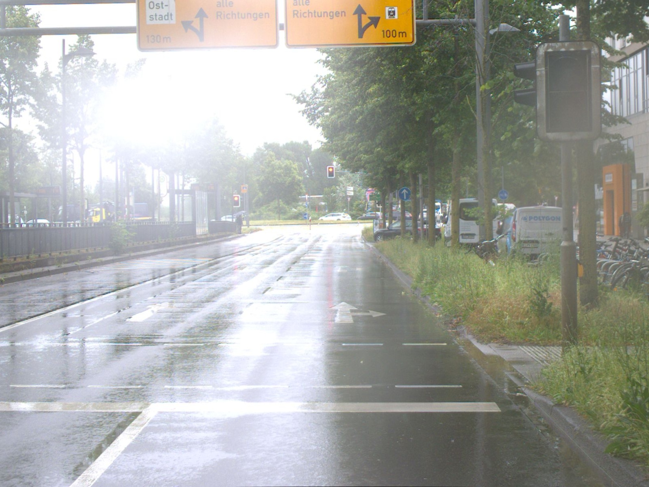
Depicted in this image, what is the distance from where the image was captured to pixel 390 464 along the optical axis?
106ft

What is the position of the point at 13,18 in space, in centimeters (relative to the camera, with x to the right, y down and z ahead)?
(-818, -587, 3666)

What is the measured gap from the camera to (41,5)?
3683cm

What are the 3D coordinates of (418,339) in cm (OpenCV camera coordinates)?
(422, 427, 6246)

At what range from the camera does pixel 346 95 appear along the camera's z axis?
1833 inches

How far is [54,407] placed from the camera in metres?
11.0

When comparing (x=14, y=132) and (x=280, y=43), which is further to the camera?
(x=14, y=132)

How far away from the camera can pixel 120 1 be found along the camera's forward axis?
104 feet

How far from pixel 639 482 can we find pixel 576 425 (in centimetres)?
225

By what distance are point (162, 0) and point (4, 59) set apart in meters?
6.12

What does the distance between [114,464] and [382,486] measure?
2417 cm

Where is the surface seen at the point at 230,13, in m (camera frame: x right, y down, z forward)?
(-2.15, -5.23, 31.86)

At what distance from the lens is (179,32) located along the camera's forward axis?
104 feet

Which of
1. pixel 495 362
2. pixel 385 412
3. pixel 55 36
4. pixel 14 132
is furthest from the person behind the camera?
pixel 14 132

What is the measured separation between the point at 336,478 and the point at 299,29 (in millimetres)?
10310

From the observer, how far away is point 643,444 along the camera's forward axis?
8021 mm

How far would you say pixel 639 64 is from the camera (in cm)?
3857

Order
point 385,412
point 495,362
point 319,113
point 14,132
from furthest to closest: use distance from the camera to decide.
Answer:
1. point 319,113
2. point 14,132
3. point 495,362
4. point 385,412

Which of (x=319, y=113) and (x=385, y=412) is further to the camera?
(x=319, y=113)

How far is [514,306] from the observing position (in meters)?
16.9

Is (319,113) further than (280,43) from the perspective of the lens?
Yes

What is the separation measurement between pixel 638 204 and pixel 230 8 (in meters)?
50.8

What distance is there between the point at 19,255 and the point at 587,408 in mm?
25951
